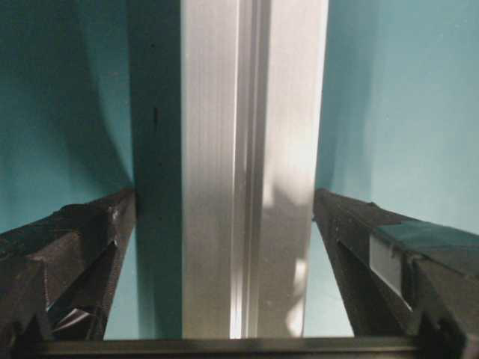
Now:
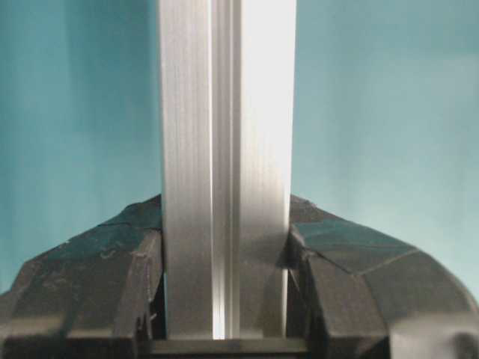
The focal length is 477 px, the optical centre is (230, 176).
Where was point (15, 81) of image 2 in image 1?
out of view
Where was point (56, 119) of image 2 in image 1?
out of view
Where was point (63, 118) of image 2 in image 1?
out of view
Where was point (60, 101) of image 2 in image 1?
out of view
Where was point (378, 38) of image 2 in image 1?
out of view
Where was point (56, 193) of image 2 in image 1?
out of view
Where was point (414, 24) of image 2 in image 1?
out of view
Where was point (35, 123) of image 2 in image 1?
out of view
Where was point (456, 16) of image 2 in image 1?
out of view
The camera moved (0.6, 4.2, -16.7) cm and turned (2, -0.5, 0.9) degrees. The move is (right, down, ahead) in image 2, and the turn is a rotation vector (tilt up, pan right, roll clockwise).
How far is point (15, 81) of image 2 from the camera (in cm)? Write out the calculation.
Same point in image 1: out of view, so can't triangulate
Depth ≈ 30.4 cm
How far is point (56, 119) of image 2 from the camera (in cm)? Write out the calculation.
Same point in image 1: out of view, so can't triangulate
Depth ≈ 31.1 cm
